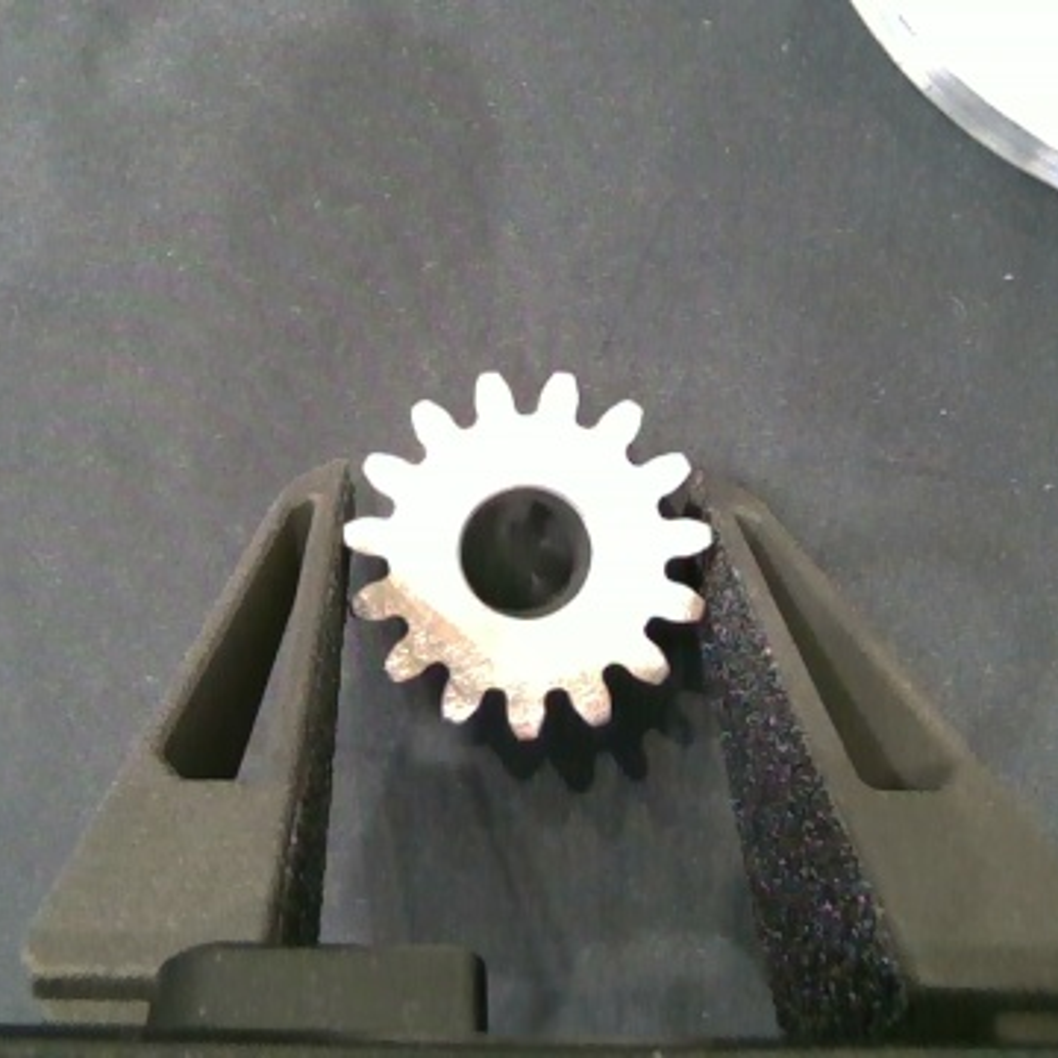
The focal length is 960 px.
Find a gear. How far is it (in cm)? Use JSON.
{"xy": [527, 542], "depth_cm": 13.1}
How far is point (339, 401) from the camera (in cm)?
13.8
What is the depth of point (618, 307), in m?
0.14
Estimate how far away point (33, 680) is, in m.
0.14
